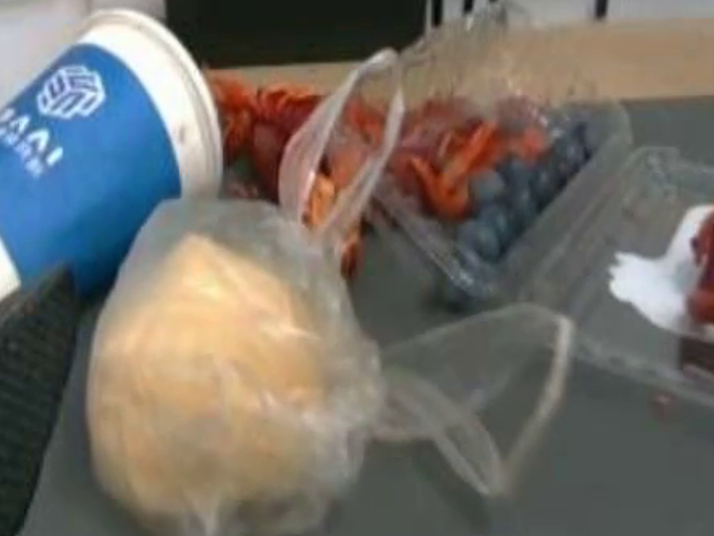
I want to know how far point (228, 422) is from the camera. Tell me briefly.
I'd estimate 22.5 cm.
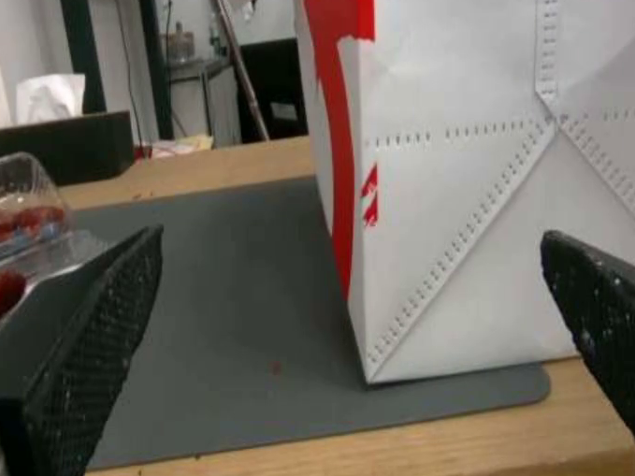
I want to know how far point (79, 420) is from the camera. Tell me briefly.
I'd estimate 8.4 cm.
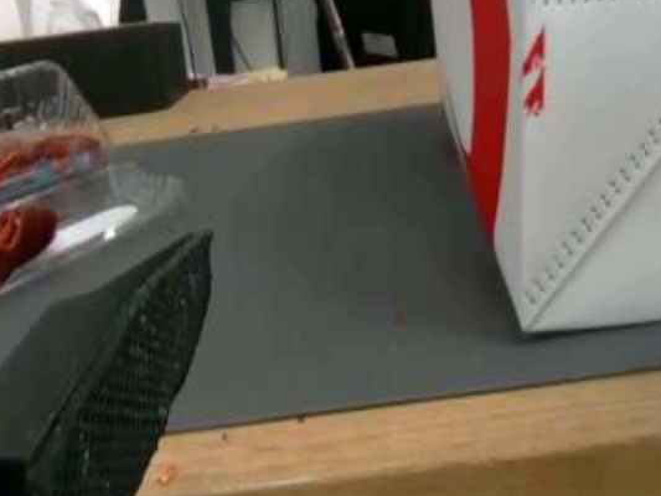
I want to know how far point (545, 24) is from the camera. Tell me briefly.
I'd estimate 20.0 cm.
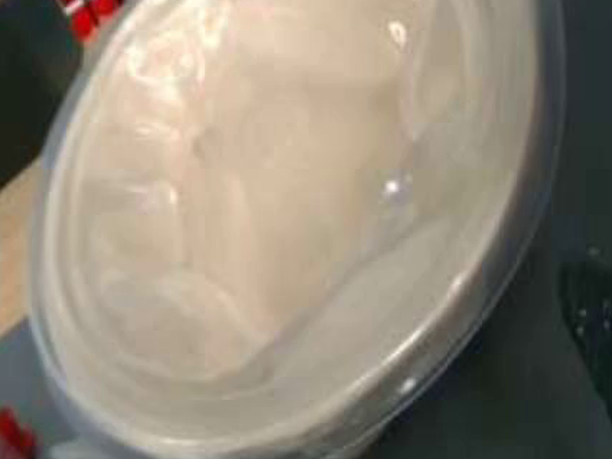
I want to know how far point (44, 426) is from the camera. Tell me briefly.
I'd estimate 28.2 cm.
